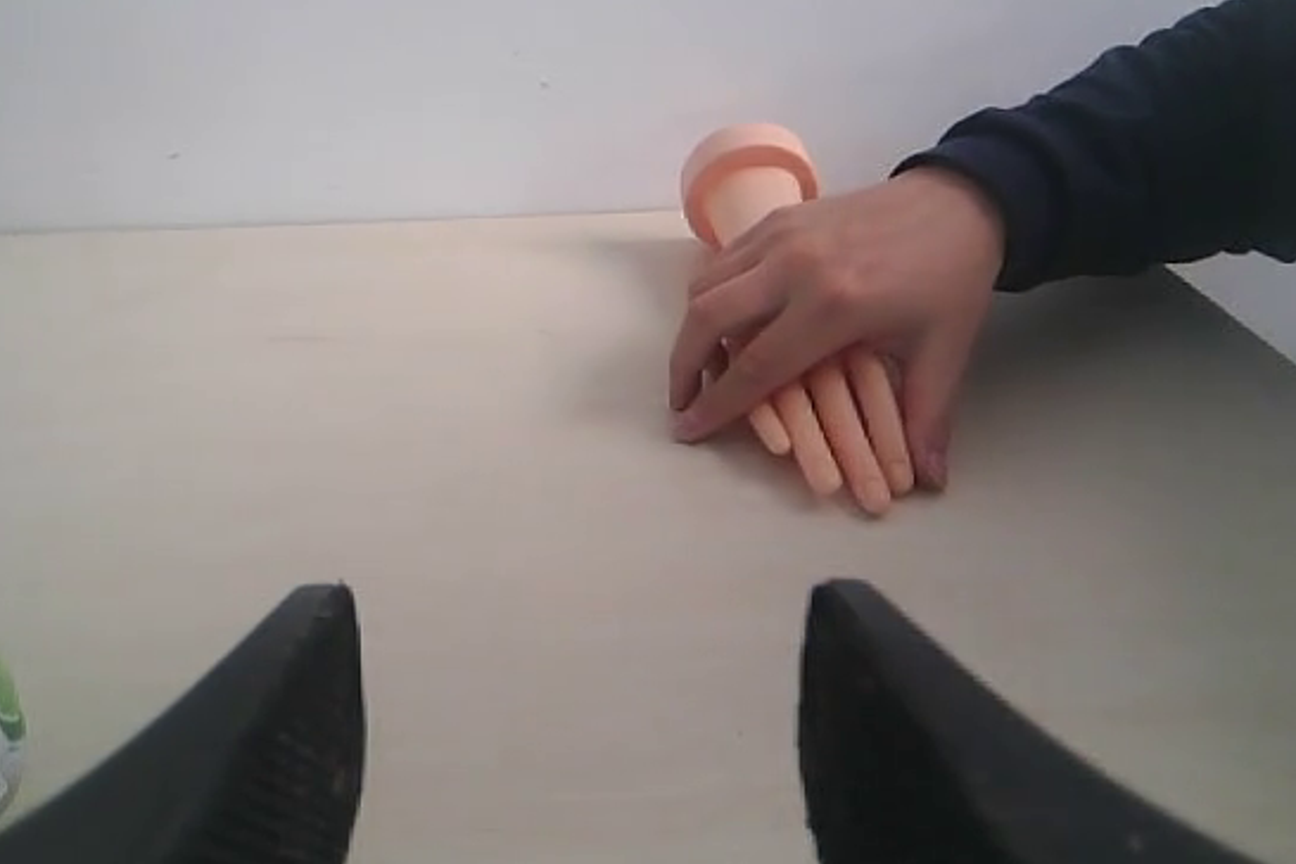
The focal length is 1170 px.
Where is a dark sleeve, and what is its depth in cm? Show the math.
Location: (1183, 150)
Opposite edges: (1111, 51), (1213, 252)
Size in the image = sqrt((1213 - 1111)^2 + (252 - 51)^2) = 225 px
Actual size ≈ 10.1 cm
Depth = focal length * actual size / size in the image = 1170 * 10.1 / 225 = 52.5 cm
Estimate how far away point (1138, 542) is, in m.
0.459
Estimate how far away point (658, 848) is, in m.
0.331
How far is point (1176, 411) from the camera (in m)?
0.545
